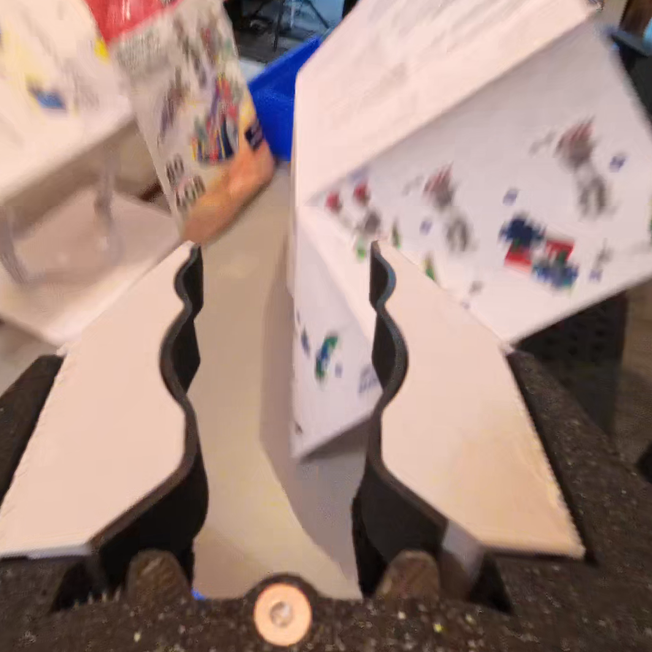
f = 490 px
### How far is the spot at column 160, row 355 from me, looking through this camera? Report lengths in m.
~0.090m

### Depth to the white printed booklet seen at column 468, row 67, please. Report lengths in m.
~0.271m

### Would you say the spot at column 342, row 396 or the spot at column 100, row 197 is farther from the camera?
The spot at column 100, row 197

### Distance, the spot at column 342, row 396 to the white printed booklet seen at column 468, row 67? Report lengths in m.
~0.219m

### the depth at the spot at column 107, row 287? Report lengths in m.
~0.545m

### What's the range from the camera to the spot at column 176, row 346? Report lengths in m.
~0.095m

